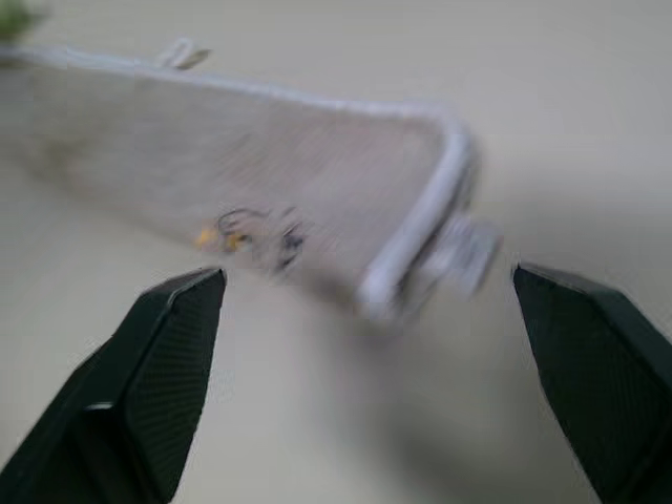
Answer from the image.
Operator: Estimate depth: the towel located at (x=315, y=188). [centimetres] Return JSON.
Robot: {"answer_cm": 18.1}
Operator: So how far away from us is point (x=255, y=163) in this picture? [centimetres] Return JSON.
Robot: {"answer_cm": 20.1}
Operator: Report the depth value at point (x=642, y=483). [centimetres] Return JSON.
Robot: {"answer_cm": 6.1}
Operator: Please tell me whether point (x=265, y=169) or point (x=569, y=355) is farther from the camera. Return JSON.
Robot: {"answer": "point (x=265, y=169)"}
Operator: Range to point (x=555, y=336)? [centimetres] Return JSON.
Robot: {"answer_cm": 8.3}
Operator: Quick one: depth of point (x=461, y=272)? [centimetres] Return JSON.
Robot: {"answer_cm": 14.7}
Operator: Can you tell how far point (x=261, y=173) is from the camera? [centimetres] Return JSON.
Robot: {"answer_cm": 19.6}
Operator: What is the Euclidean distance between the towel located at (x=315, y=188) and point (x=569, y=355)? [centimetres] Return JSON.
Robot: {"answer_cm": 12.4}
